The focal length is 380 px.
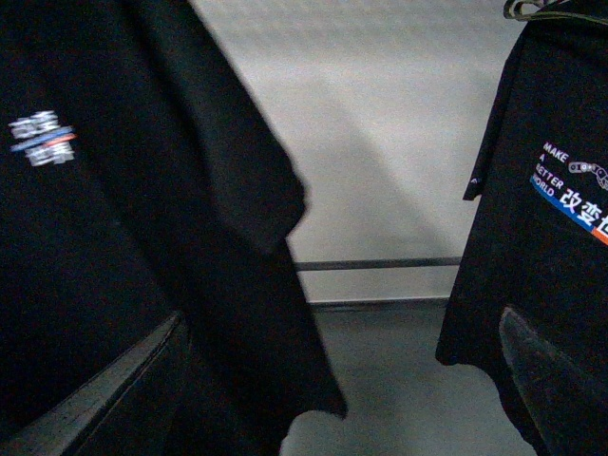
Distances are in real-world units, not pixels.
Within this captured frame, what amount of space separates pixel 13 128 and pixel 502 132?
2.183 feet

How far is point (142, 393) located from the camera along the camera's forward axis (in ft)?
0.261

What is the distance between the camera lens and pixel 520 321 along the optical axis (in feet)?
0.301

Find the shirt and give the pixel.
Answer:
(115,247)

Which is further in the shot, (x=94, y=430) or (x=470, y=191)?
(x=470, y=191)

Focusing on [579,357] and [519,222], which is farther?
[519,222]

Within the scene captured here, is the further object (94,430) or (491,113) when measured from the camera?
(491,113)

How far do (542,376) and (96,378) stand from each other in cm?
9.2

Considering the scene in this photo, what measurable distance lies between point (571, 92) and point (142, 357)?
0.665 m

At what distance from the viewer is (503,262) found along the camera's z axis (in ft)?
2.387

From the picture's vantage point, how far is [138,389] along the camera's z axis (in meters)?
0.078

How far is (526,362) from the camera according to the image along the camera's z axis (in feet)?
0.290

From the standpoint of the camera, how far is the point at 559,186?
22.79 inches

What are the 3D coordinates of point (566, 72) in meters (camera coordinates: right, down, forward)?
(0.381, -0.233, 0.544)

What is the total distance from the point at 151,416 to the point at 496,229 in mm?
747

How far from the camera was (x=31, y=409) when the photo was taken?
62mm

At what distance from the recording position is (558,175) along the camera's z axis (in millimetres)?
578

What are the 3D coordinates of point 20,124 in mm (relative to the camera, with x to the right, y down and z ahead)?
(-179, -68, 236)
